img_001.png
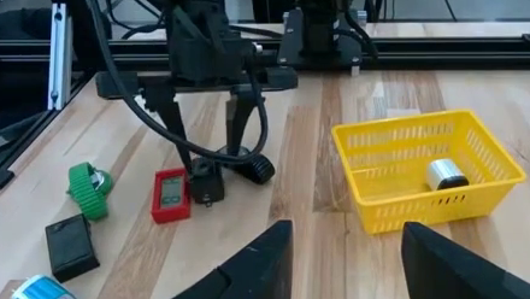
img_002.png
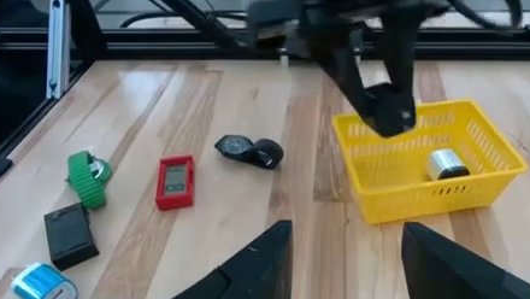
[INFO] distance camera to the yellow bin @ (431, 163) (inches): 14.8
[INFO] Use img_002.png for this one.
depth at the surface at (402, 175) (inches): 15.8
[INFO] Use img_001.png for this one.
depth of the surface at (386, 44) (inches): 24.6
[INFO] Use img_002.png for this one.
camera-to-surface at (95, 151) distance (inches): 19.1
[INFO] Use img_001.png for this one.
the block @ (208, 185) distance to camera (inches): 15.8
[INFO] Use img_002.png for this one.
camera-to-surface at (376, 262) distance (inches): 12.9
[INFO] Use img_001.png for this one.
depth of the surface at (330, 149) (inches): 18.2
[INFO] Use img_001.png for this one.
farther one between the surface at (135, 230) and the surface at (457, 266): surface at (135, 230)
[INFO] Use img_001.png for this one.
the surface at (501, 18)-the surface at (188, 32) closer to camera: surface at (188, 32)
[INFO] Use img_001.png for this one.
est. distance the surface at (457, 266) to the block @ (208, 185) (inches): 13.5
